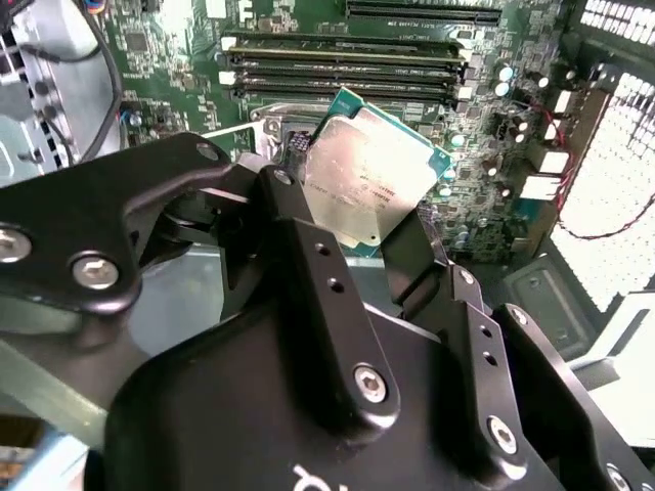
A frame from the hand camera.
Question: Do you think the spot at (106, 328) or the spot at (535, 114) is closer to the camera?
Answer: the spot at (106, 328)

Question: How far into the scene is the spot at (613, 381), counting from the camera? (in meters)
Answer: 0.206 m

Question: Next, the distance between the spot at (613, 381) and the spot at (106, 328). (in meters)
Answer: 0.239 m

Question: Please report the distance between the lens and the spot at (467, 411). (in meters)
Answer: 0.075 m

